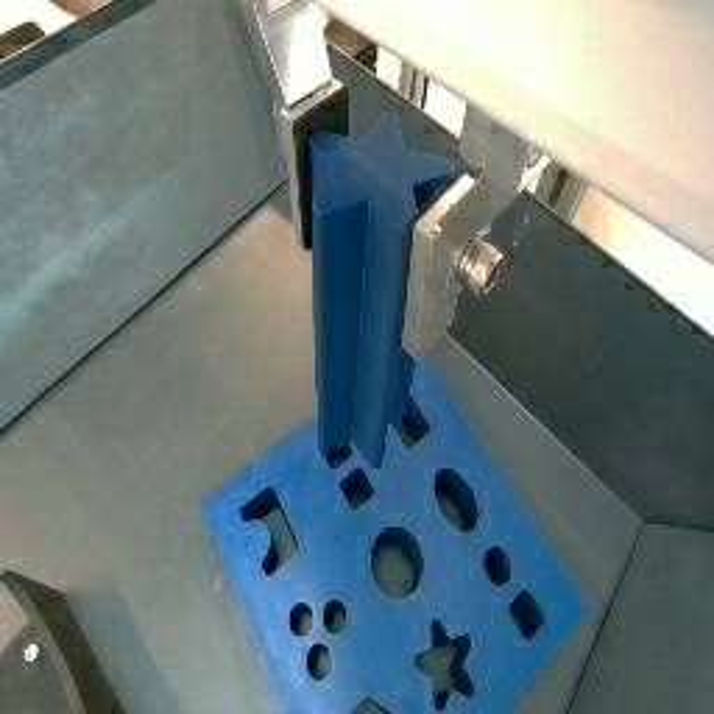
Prompt: which is deeper the surface at [609, 670] or the surface at [182, 308]
Reply in plain English.
Response: I'd go with the surface at [182, 308].

Prompt: i need the depth for the surface at [536, 500]
Round it. Reply in plain English.
Response: That's 0.43 m.

Prompt: I'd like the distance from the camera to the surface at [171, 486]. Round it. Reply in plain English.
Response: About 0.43 m from the camera.

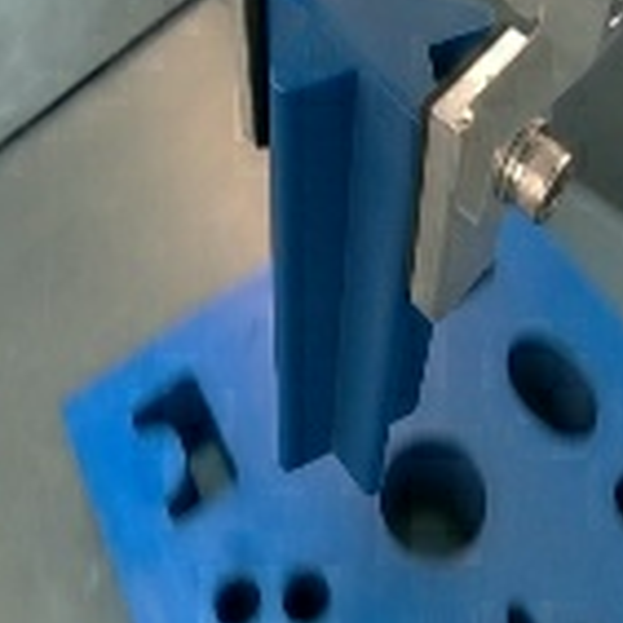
Prompt: which is deeper the surface at [192, 24] or the surface at [541, 581]
Reply in plain English.
Response: I'd go with the surface at [192, 24].

Prompt: i need the depth for the surface at [196, 86]
Round it. Reply in plain English.
Response: That's 0.49 m.

Prompt: I'd like the distance from the camera to the surface at [329, 497]. Round it. Reply in plain English.
Response: About 0.28 m from the camera.

